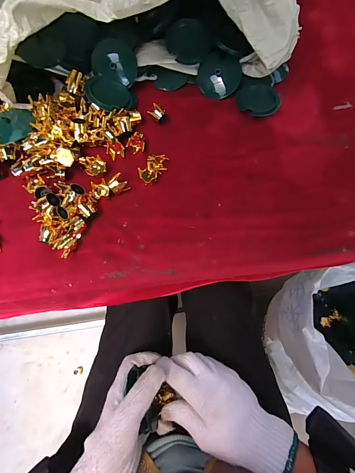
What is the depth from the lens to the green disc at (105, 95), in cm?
42.8
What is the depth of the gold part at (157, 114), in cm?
43.4
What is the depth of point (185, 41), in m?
0.450
